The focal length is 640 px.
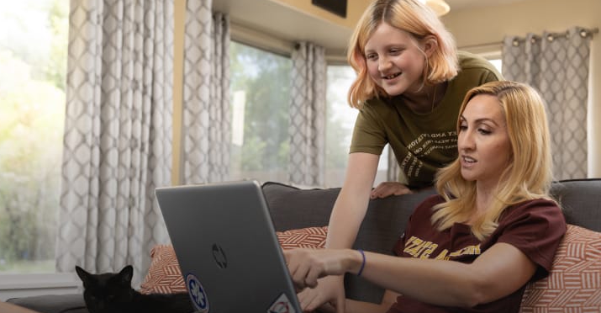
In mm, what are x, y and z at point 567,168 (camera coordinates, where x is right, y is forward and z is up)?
(2256, 5422, -103)

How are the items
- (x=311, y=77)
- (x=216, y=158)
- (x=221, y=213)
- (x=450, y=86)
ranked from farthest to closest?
(x=311, y=77), (x=216, y=158), (x=450, y=86), (x=221, y=213)

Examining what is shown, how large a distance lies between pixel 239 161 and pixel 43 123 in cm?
206

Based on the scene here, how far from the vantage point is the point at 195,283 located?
4.21 ft

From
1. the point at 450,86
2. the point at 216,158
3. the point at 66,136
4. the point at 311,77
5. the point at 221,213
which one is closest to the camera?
the point at 221,213

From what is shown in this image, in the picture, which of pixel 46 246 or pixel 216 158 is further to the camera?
pixel 216 158

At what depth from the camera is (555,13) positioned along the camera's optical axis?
5.73 metres

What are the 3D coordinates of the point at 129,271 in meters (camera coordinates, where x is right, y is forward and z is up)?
(-0.51, 1.91, -0.34)

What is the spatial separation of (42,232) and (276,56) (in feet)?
9.26

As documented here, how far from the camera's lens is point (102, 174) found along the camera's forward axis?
3.65 metres

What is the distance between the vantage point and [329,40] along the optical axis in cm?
586

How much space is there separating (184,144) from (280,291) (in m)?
3.34

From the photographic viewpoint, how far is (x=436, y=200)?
1632 mm

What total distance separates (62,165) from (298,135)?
2668 mm

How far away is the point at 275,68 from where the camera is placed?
578 centimetres

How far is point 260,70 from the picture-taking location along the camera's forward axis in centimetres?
564

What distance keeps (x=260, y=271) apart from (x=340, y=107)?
17.6ft

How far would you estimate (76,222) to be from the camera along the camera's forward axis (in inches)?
137

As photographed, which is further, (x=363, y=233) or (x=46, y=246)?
(x=46, y=246)

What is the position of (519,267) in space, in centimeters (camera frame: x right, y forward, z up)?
(41, 119, -21)

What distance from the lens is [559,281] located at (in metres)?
1.28

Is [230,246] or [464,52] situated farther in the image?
[464,52]

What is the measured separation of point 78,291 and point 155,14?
1.68 meters
